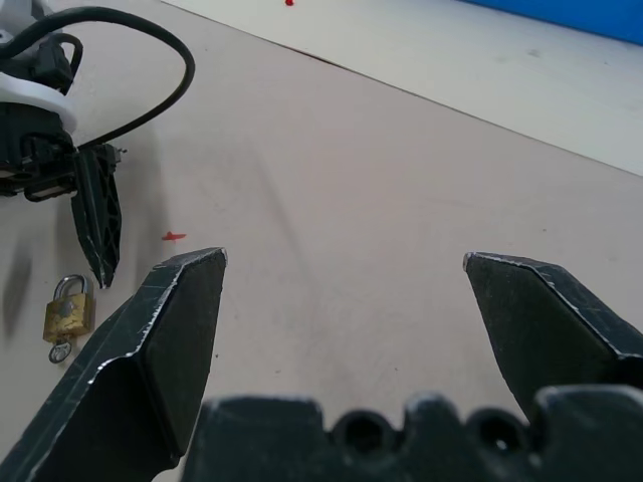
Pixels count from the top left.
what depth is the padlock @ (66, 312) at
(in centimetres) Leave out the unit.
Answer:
21.7
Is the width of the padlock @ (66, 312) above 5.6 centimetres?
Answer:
no
